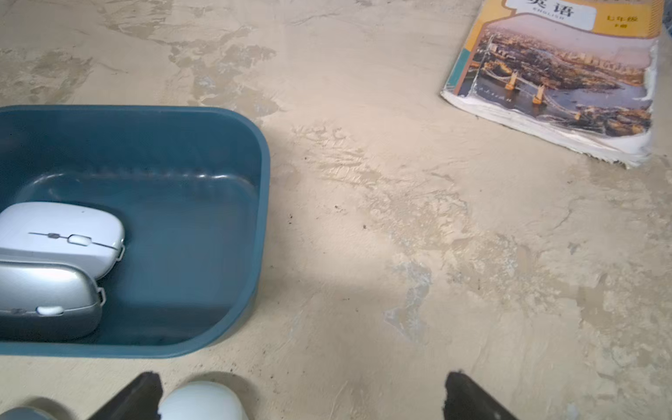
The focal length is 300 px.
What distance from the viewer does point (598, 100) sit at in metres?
0.33

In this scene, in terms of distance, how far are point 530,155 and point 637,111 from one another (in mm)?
108

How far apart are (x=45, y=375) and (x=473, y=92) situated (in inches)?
16.99

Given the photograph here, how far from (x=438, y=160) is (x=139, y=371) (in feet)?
0.99

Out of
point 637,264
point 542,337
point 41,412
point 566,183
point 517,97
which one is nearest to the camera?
point 41,412

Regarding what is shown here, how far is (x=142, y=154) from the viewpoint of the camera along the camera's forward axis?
0.24 metres

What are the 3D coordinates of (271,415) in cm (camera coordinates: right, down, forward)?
(-4.4, 12.7, 18.7)

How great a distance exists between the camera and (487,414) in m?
0.08

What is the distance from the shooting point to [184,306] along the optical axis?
21.0 centimetres

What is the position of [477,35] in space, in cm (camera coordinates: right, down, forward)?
(16.1, -18.8, 37.5)

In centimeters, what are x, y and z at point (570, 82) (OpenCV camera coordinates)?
(24.0, -12.3, 34.5)

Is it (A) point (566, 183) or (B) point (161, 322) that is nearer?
(B) point (161, 322)

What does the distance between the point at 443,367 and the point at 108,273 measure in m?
0.26

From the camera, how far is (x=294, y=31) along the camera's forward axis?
0.38m

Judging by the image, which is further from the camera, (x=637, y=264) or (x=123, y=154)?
(x=637, y=264)

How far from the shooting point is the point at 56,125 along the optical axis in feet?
0.71

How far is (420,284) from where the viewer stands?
0.786 ft

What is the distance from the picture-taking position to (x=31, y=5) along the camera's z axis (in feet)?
1.25

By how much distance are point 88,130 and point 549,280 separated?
387 millimetres

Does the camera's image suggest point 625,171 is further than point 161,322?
Yes

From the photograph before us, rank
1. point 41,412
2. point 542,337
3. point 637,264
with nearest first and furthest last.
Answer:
point 41,412
point 542,337
point 637,264

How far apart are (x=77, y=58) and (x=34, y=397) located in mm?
355

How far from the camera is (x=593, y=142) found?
12.09 inches
